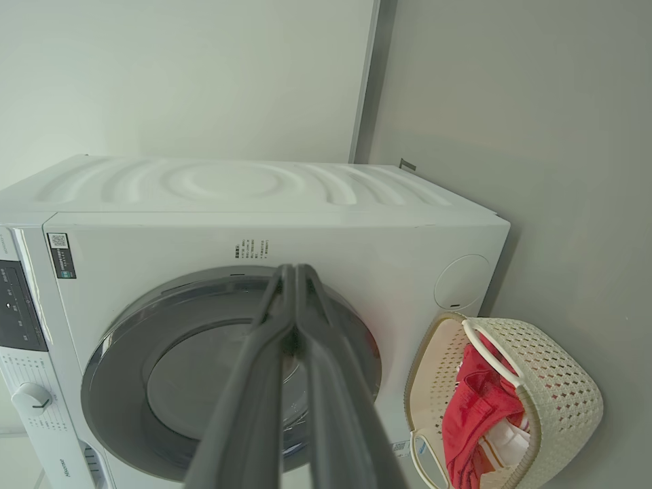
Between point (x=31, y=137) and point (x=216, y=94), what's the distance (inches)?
approx 19.7in

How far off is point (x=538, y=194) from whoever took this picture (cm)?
Close to 51.3cm.

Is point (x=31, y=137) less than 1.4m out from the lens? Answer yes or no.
yes

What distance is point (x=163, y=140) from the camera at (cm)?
Estimated at 86.3cm.

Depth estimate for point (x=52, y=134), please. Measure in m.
About 0.776m.

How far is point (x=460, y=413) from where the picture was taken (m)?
Maybe 0.487m.

